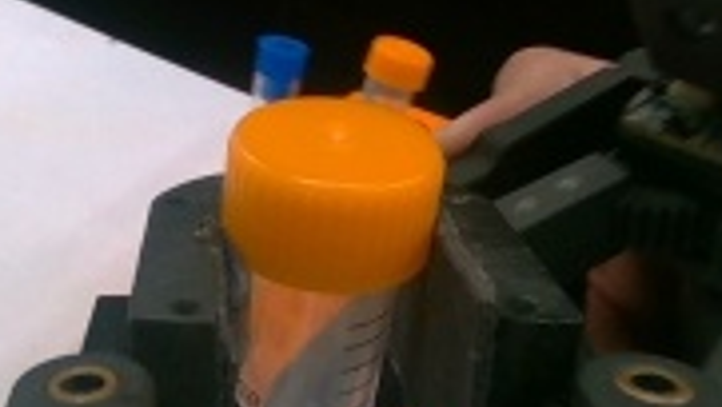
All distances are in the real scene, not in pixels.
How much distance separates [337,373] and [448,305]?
1.6 centimetres

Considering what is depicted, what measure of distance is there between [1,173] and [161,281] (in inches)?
14.09

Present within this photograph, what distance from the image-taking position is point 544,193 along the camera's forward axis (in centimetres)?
18.0

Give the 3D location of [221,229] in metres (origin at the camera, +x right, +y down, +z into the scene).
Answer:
(-0.016, 0.003, 0.095)

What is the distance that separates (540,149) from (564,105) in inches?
0.43

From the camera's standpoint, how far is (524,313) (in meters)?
0.080

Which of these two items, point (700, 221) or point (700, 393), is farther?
point (700, 221)

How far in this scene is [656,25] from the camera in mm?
165

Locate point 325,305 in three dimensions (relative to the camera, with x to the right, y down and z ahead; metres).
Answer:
(-0.004, 0.011, 0.093)

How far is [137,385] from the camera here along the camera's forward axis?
68mm

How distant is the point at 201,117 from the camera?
50.9 centimetres

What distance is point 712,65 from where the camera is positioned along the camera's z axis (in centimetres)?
16.5

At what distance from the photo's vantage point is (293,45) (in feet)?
0.985

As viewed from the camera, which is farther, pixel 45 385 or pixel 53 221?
pixel 53 221

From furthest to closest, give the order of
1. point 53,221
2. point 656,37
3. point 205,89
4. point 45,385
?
point 205,89, point 53,221, point 656,37, point 45,385

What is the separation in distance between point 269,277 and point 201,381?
1.8 cm

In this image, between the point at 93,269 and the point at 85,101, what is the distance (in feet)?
0.528

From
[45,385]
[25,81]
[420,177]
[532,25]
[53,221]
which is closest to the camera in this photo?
[45,385]

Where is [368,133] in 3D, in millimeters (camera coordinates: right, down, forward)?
(0, -8, 97)

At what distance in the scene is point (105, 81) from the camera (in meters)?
0.515

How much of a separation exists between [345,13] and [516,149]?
1.018m

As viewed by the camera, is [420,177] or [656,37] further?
[656,37]

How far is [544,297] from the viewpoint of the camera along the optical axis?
0.273 feet
